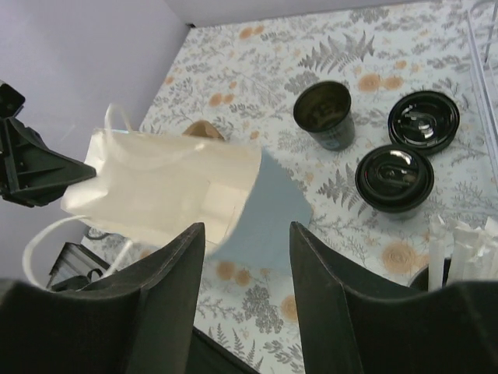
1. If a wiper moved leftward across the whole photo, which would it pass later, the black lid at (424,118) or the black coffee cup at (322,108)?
The black coffee cup
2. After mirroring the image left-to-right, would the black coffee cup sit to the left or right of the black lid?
Right
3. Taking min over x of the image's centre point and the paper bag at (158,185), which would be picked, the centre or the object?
The object
